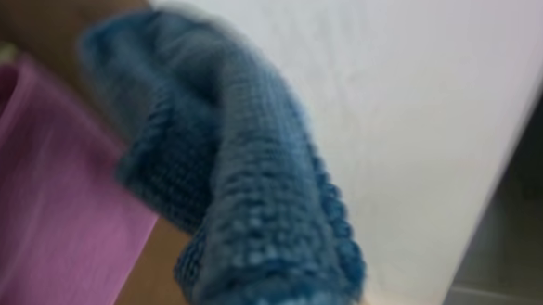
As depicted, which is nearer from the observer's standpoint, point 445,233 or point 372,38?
point 372,38

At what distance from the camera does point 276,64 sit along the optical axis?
1.213 ft

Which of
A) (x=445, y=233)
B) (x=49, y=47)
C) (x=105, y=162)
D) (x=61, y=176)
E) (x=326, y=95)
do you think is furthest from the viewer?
(x=445, y=233)

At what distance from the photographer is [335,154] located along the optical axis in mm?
515

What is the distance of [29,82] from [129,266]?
0.12 metres

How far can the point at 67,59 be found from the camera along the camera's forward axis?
0.669ft

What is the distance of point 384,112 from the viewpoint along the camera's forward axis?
41.2 centimetres

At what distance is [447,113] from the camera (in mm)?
395

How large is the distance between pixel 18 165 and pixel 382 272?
1227mm

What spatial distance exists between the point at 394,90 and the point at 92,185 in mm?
345

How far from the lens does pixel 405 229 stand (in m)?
0.75

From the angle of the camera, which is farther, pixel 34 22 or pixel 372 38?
pixel 372 38

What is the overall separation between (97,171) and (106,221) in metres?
0.03

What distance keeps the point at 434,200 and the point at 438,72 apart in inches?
13.56

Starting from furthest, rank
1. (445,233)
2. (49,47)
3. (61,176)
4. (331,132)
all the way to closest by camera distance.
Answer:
(445,233) → (331,132) → (49,47) → (61,176)

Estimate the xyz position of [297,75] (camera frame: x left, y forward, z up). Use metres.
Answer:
(-0.033, 0.380, 0.097)

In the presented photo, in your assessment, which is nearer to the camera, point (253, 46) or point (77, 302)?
point (77, 302)

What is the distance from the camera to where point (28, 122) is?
13.3 centimetres

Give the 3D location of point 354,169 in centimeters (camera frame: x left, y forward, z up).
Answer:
(-15.0, 54.7, -3.0)

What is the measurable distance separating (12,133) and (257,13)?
9.98 inches

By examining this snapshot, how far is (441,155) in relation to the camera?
0.47 metres

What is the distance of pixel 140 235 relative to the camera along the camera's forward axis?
0.642ft

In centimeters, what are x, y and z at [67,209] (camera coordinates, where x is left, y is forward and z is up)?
(10.5, 15.4, -2.9)
